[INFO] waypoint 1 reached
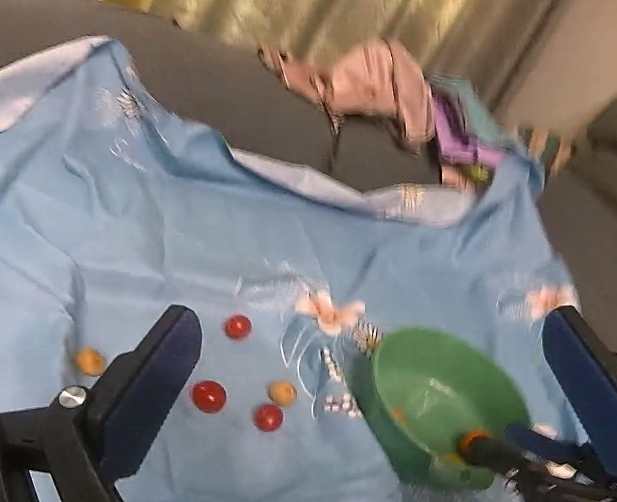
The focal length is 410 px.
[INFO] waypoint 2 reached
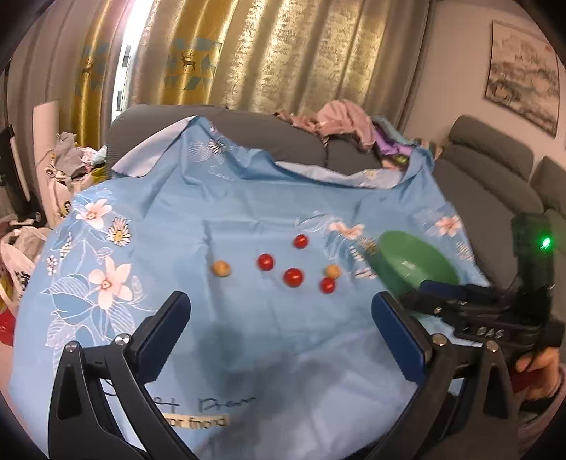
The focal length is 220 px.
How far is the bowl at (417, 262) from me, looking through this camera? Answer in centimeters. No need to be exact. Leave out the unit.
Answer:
44
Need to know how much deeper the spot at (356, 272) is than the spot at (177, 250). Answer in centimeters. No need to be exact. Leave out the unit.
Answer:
6
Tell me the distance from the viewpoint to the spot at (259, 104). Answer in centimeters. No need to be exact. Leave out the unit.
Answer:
99
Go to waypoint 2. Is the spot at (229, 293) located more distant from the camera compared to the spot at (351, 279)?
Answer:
no
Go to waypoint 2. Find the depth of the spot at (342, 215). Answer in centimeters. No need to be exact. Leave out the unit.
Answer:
59
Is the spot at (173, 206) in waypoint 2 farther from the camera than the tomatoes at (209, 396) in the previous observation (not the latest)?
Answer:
yes
